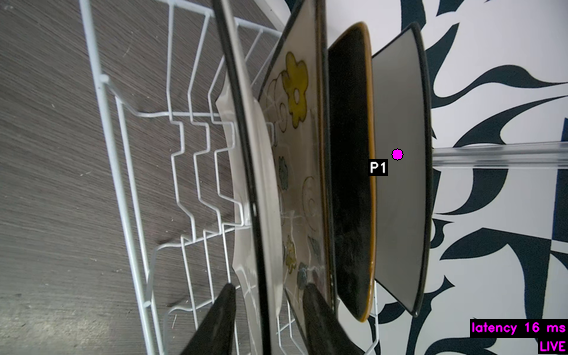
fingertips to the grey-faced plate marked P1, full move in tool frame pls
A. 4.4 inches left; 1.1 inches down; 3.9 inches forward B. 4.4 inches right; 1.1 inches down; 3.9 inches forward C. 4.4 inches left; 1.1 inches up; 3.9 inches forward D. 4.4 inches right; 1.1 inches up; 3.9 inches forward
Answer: D
